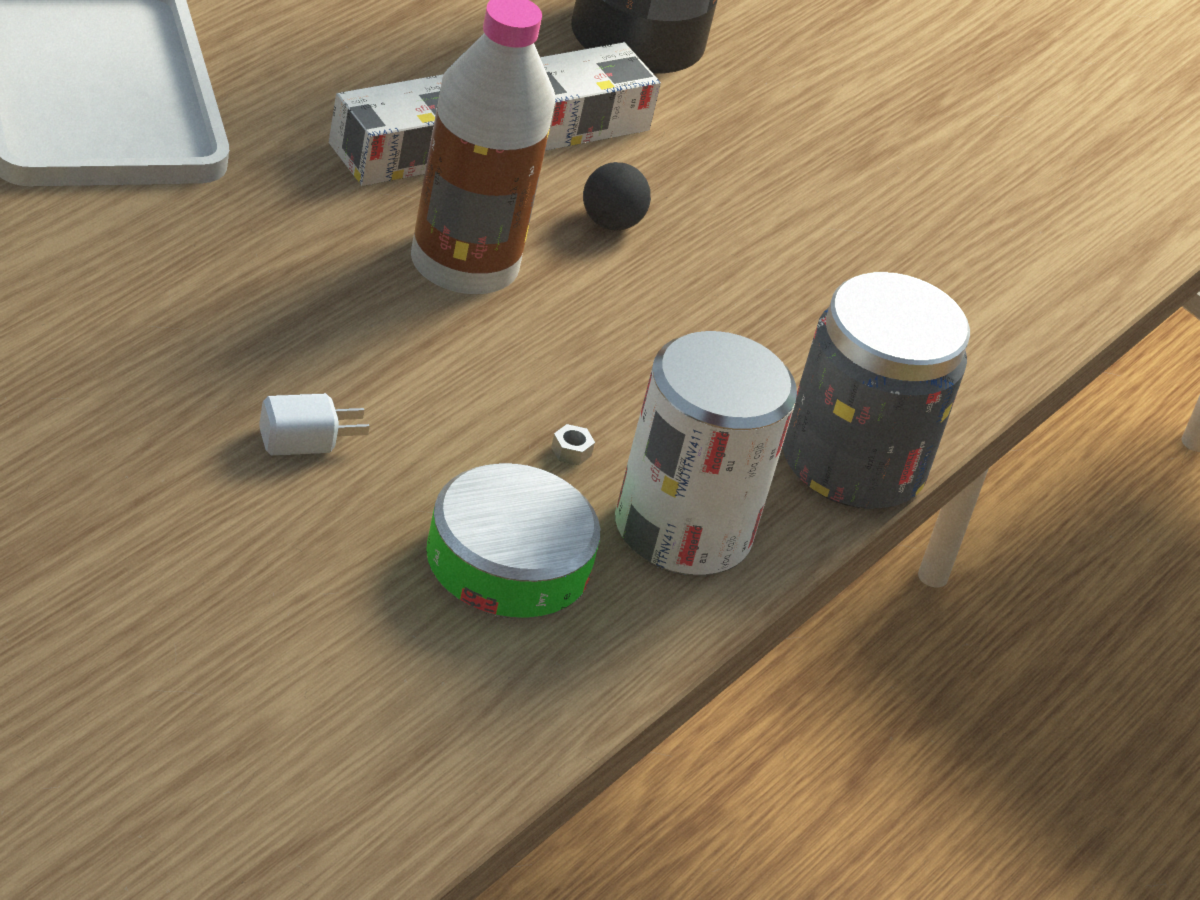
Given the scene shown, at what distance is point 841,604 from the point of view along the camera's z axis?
2677mm

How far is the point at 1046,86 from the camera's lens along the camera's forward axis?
1.96 m

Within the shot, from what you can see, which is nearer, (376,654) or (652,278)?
(376,654)

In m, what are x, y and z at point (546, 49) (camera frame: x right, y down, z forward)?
(-0.034, -0.253, 1.881)

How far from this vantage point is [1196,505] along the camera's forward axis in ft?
9.43

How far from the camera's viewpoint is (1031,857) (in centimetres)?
248.8

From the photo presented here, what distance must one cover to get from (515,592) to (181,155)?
39.9cm

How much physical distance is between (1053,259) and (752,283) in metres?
0.20

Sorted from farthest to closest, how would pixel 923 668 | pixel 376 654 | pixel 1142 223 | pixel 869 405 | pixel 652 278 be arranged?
pixel 923 668 > pixel 1142 223 > pixel 652 278 > pixel 869 405 > pixel 376 654

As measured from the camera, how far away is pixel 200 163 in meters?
1.70

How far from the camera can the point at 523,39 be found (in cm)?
159.1

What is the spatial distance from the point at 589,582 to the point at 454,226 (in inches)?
9.57

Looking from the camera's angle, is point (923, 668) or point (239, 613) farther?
point (923, 668)

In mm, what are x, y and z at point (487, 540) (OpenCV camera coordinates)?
(-56, 45, 1482)

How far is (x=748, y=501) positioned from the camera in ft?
4.96

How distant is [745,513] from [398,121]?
0.36 m

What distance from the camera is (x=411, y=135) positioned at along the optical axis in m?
1.73
